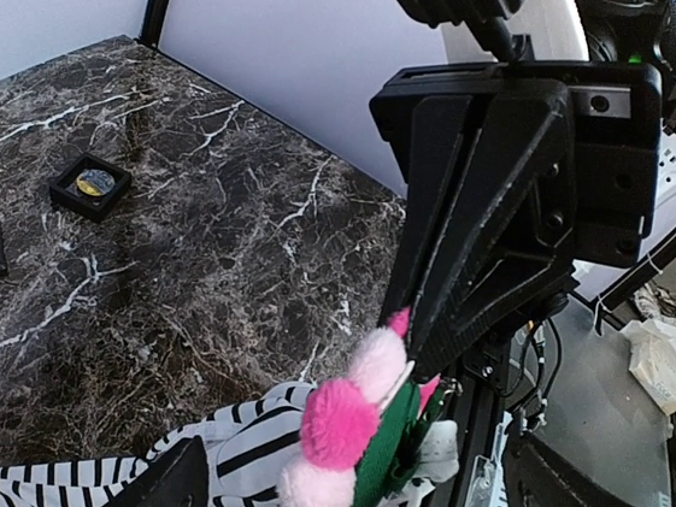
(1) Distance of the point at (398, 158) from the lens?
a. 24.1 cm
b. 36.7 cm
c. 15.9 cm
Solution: c.
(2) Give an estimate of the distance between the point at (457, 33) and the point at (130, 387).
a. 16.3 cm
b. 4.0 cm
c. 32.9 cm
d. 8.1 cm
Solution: c.
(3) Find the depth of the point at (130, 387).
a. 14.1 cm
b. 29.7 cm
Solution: b.
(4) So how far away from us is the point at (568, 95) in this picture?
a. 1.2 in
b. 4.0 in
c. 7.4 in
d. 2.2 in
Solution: b.
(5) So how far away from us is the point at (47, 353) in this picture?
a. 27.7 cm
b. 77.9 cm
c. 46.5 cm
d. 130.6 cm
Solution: a.
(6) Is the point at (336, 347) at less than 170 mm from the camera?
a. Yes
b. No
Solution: b.
